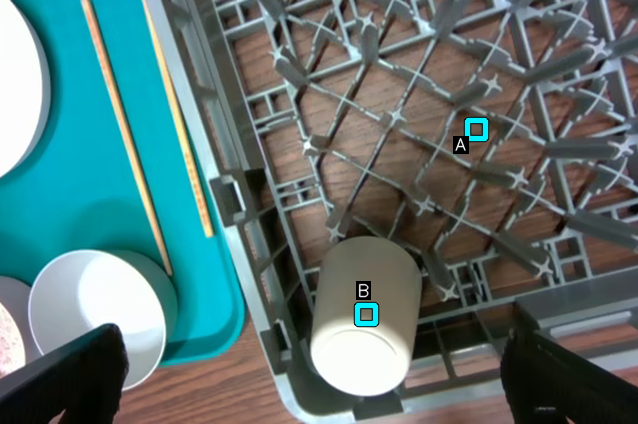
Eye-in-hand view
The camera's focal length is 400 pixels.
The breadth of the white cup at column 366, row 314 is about 62 millimetres.
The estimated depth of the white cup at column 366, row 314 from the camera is 217 millimetres.
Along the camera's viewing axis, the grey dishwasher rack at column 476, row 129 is 294 millimetres out.
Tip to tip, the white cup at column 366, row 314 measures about 100 millimetres.
